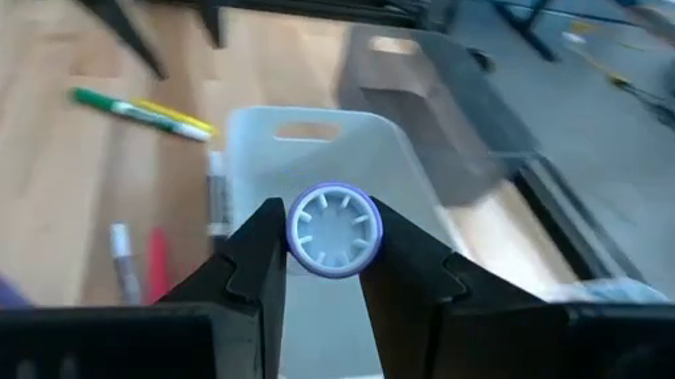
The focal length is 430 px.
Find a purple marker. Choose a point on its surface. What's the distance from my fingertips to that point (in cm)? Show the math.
Where the fingertips would meet: at (327, 215), depth ≈ 10.9 cm
Purple marker: at (336, 231), depth ≈ 8.7 cm
Forward = object depth - fingertip depth = 8.7 - 10.9 = -2.2 cm
Right of the fingertips ≈ 0.0 cm
Down from the fingertips ≈ -0.1 cm
Total distance = sqrt(forward^2 + right^2 + down^2) = sqrt((-2.2)^2 + 0.0^2 + (-0.1)^2) = 2.2 cm
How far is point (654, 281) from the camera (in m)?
1.56
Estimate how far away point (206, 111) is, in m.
0.42
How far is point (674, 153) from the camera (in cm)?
225.9
